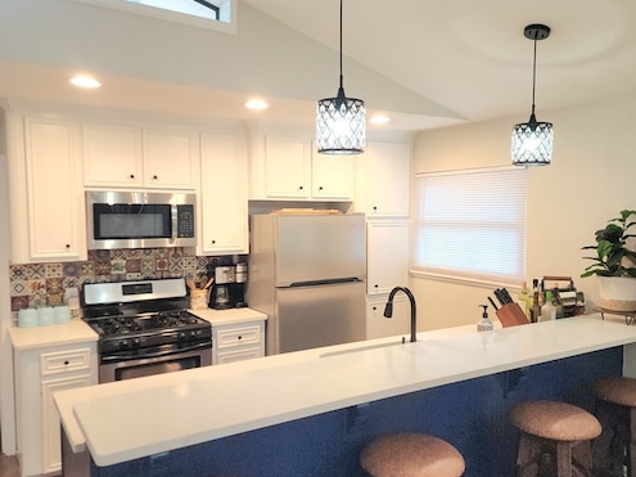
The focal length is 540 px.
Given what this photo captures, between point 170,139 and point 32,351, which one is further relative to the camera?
point 170,139

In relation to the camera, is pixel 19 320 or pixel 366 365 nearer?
pixel 366 365

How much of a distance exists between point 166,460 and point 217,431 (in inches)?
14.7

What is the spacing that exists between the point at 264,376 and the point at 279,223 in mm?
1815

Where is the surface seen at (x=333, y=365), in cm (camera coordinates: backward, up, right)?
(-227, -54, 7)

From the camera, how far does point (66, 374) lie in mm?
3307

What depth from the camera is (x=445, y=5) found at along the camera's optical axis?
8.58ft

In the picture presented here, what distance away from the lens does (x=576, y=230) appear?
3.44m

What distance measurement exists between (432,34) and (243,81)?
108cm

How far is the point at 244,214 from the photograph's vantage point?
4.14 meters

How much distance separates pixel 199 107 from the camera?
3.48 m

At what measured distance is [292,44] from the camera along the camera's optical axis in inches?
128

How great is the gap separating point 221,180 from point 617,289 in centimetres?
273

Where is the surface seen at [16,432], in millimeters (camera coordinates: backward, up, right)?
(-3734, -1318, -2046)

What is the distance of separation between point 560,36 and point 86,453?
272 centimetres

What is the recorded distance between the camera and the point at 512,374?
2596 millimetres

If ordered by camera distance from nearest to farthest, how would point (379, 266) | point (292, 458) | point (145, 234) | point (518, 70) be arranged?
point (292, 458), point (518, 70), point (145, 234), point (379, 266)

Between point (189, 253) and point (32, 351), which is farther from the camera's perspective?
point (189, 253)

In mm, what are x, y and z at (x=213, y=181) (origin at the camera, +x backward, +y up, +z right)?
(-4007, 415, -762)

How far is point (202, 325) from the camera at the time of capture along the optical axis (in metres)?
3.65

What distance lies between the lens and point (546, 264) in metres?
3.64

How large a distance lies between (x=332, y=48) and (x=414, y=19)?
683 mm

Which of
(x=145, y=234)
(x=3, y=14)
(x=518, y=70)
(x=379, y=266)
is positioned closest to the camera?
(x=3, y=14)
